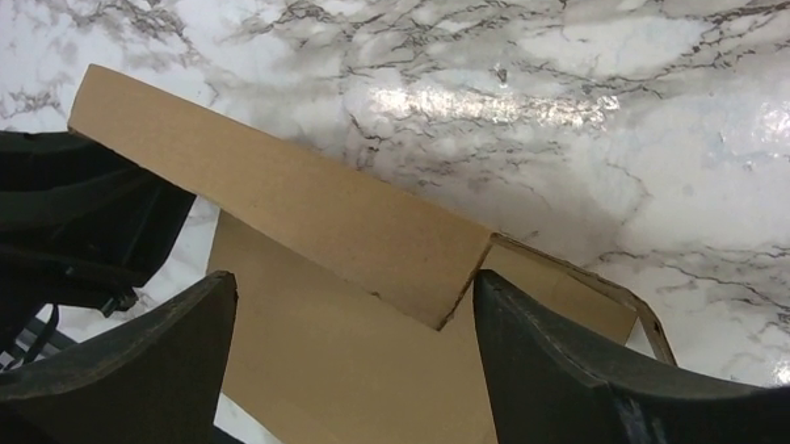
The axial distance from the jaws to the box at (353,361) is 2.0 in.
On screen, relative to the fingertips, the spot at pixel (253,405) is lower.
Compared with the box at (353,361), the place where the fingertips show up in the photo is higher.
